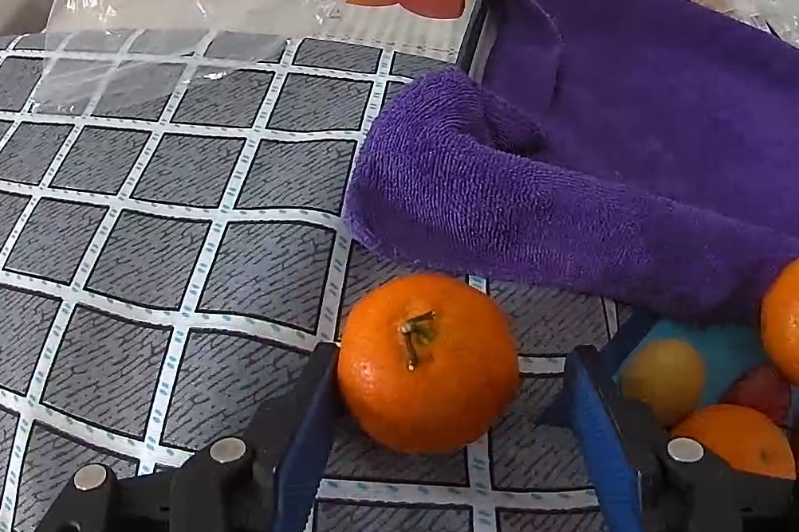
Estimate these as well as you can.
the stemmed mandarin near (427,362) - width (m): 0.04
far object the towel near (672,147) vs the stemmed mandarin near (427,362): towel
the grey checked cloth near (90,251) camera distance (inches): 5
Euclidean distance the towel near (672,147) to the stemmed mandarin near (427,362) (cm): 16
